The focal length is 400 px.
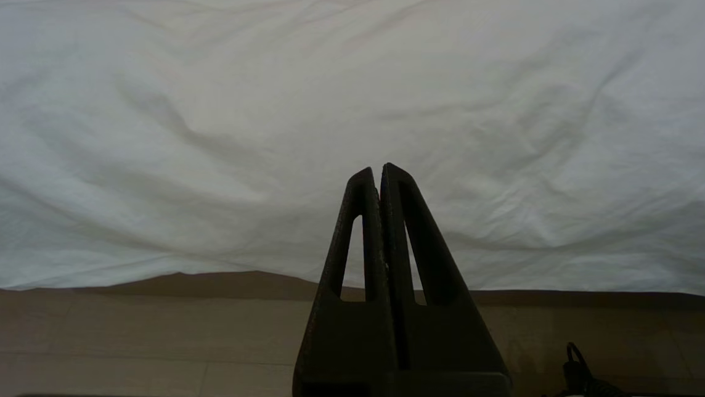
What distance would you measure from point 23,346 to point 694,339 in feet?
4.20

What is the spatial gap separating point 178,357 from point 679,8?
0.85 meters

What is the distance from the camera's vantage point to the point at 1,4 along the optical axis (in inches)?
15.09

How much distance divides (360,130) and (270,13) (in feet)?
0.50

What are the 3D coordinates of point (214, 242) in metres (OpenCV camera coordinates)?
(-0.127, 0.041, 0.368)

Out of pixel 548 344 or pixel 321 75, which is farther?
pixel 548 344

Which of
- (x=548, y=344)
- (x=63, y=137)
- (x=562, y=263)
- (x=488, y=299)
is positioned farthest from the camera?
(x=488, y=299)

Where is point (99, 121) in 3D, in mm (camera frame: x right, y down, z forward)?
(-219, -66, 341)

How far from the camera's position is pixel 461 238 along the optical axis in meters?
0.35

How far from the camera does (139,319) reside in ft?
2.62

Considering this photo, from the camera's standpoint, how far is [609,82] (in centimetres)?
31.6

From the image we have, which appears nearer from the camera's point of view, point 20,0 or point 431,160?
point 431,160

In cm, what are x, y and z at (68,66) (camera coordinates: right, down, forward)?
(-25.0, -11.6, 34.5)

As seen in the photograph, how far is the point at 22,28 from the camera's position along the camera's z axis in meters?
0.36

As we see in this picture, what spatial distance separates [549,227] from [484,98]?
13.1 cm

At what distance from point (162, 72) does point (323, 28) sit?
0.14 metres

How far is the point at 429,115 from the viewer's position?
315mm

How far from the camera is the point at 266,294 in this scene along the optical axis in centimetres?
81.2

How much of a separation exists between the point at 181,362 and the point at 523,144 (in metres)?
0.71

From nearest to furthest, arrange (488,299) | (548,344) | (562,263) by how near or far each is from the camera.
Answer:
(562,263)
(548,344)
(488,299)

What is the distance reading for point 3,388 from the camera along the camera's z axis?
73.0 cm

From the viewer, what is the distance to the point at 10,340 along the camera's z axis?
785mm
